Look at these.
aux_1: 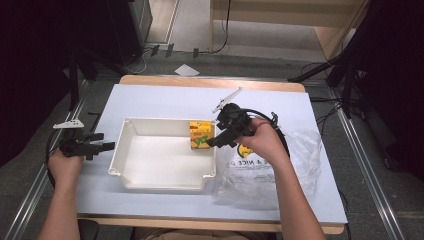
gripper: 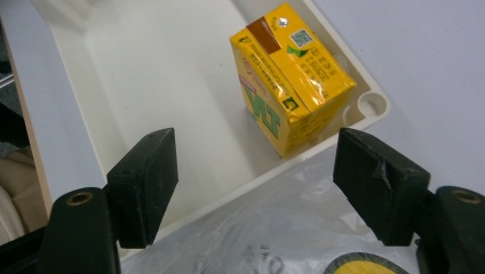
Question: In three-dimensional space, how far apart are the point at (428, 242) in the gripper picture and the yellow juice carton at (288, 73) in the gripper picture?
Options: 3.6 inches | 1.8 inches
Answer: 3.6 inches

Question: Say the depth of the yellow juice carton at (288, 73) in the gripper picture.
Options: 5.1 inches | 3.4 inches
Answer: 5.1 inches

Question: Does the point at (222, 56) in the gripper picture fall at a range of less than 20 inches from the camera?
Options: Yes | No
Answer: Yes

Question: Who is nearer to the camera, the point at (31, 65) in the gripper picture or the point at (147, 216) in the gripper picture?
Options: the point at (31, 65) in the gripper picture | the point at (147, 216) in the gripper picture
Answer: the point at (147, 216) in the gripper picture

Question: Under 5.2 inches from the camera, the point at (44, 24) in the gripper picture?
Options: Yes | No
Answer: No

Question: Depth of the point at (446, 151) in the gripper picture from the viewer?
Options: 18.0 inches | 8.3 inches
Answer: 8.3 inches

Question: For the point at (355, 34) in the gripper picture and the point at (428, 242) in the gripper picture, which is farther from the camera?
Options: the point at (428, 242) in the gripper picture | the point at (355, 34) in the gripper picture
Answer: the point at (355, 34) in the gripper picture

